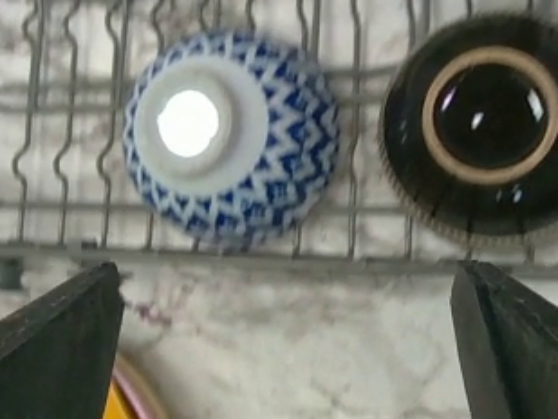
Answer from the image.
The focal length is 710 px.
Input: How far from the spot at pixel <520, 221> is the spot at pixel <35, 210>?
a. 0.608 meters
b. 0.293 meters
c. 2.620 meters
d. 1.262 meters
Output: b.
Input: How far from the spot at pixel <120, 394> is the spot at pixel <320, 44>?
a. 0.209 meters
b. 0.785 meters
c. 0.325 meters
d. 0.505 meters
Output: a.
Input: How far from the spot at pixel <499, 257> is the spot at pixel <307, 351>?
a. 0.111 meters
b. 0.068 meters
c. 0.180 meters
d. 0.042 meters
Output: a.
